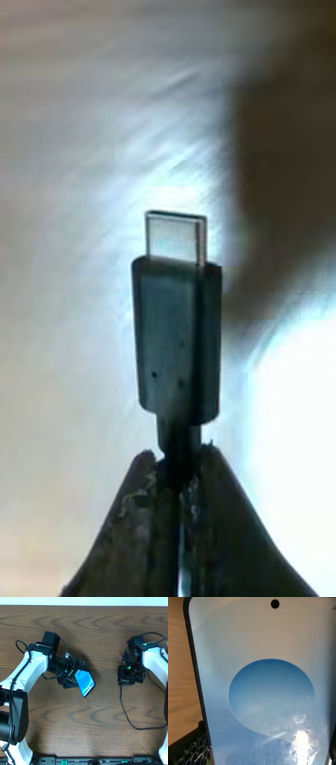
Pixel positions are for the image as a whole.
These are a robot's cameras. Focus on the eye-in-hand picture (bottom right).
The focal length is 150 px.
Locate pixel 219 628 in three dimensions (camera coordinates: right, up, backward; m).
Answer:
(-0.014, 0.023, -0.069)

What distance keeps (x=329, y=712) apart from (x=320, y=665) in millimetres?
26

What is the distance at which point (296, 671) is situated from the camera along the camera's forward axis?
7.1 cm

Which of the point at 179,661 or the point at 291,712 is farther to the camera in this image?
the point at 179,661

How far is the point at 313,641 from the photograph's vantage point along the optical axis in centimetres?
6.5

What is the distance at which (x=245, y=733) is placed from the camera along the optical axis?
0.290 ft

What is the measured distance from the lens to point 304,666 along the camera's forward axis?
0.228 ft

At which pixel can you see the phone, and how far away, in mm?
(272, 690), 77 mm

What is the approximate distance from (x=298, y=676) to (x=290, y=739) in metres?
0.039

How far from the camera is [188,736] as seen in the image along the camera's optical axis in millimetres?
82

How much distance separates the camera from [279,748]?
3.52 inches

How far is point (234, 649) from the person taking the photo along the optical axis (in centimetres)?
7.2

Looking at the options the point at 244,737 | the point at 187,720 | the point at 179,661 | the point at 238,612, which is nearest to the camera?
the point at 238,612

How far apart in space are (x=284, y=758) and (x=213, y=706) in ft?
0.174

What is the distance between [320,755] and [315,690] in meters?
0.043

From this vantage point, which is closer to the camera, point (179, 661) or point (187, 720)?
point (179, 661)

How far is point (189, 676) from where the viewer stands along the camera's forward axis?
0.548 ft

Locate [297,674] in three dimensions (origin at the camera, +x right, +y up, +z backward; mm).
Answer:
(22, 3, -72)
